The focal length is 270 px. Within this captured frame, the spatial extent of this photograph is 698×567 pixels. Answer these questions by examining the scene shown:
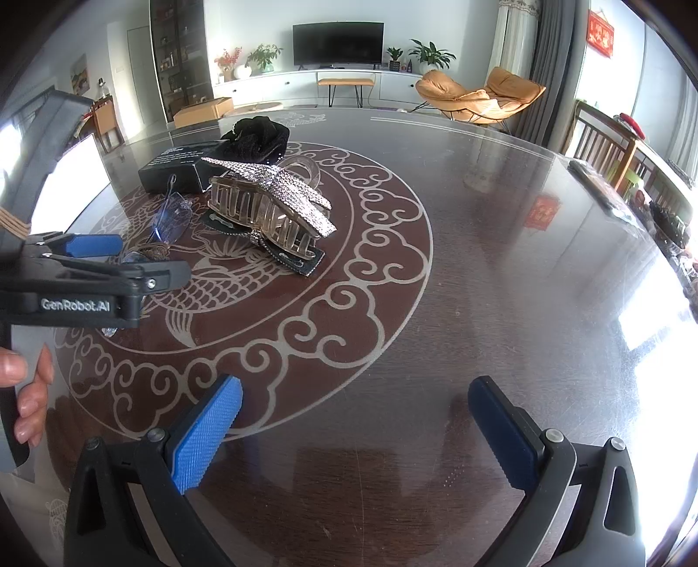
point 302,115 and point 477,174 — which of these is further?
point 302,115

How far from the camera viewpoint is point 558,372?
0.357 ft

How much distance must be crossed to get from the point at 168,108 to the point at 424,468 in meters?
4.101

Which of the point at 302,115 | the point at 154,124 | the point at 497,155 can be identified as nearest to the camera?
the point at 497,155

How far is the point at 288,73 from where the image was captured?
1960 millimetres

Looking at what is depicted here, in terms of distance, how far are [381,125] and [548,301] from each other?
31.5 centimetres

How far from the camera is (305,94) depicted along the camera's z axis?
7.019 feet

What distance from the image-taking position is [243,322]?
125 millimetres

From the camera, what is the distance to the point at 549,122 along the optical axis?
1481 millimetres

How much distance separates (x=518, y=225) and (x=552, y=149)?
247.0 cm

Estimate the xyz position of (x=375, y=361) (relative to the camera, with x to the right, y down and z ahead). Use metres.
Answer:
(0.009, 0.028, 0.116)

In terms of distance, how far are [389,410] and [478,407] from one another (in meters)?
0.036

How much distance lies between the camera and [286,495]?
7.9cm

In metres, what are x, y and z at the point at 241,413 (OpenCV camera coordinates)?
(-0.047, 0.049, 0.098)

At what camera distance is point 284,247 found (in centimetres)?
14.1

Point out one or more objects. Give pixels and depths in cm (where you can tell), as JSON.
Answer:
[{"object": "box", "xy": [170, 169], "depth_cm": 18.7}, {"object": "glasses", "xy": [171, 218]}, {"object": "pouch", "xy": [258, 140], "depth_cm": 19.6}]

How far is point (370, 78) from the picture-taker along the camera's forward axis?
195.7cm

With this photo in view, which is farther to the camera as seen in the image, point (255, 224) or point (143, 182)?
point (143, 182)
